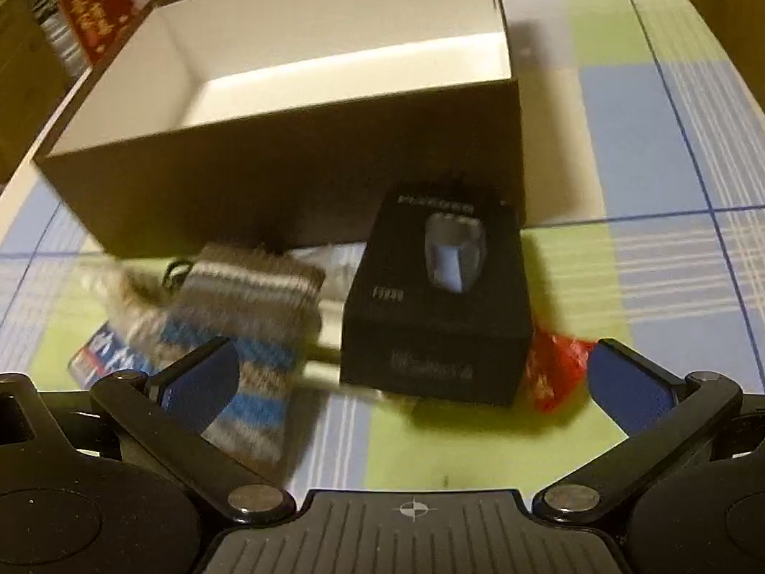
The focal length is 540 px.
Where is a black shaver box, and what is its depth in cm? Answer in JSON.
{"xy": [436, 321], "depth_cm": 21.3}
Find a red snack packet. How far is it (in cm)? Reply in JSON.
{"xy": [556, 360], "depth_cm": 25.5}
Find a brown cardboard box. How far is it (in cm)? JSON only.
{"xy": [288, 126], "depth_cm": 28.7}
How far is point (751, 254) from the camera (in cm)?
29.7
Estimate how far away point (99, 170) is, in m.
0.320
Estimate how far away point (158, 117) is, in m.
0.485
